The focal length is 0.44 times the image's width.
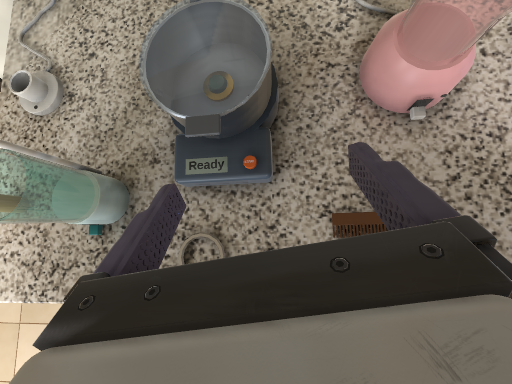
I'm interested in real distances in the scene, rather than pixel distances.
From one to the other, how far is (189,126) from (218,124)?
0.033 m

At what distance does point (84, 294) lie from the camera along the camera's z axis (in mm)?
70

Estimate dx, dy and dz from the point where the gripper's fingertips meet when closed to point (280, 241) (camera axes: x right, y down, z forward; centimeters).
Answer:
(3.2, 8.0, 18.4)

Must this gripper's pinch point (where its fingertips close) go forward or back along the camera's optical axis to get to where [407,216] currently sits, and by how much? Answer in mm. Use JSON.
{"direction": "back", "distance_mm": 69}

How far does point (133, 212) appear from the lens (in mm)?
373

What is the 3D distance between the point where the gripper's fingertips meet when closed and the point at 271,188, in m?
0.198

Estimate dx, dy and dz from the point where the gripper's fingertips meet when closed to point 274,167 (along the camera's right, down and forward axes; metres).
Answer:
(0.025, -0.028, 0.201)

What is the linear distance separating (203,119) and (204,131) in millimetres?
14

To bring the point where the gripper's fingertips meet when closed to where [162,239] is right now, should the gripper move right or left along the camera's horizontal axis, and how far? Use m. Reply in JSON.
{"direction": "left", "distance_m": 0.054}

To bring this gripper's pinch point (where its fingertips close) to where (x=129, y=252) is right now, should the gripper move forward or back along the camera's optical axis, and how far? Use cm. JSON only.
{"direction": "back", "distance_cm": 4.8}

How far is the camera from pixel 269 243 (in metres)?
0.338

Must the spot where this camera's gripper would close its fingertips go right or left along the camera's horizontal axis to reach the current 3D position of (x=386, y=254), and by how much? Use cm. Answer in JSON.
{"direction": "right", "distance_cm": 2.9}

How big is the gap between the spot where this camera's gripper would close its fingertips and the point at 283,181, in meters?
0.200

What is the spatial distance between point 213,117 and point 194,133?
0.027 meters

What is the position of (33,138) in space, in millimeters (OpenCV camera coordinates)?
(-397, -95, 418)

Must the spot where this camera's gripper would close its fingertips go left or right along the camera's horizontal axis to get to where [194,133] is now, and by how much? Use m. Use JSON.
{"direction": "left", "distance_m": 0.070}

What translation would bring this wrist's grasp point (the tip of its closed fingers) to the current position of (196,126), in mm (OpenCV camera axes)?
(-68, -62, 104)

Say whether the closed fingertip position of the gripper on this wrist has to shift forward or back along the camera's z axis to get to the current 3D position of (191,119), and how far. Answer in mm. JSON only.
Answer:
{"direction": "forward", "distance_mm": 106}

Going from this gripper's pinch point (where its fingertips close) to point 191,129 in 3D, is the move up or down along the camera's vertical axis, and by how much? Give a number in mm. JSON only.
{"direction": "up", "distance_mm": 59}

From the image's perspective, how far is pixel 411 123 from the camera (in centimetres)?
33.6
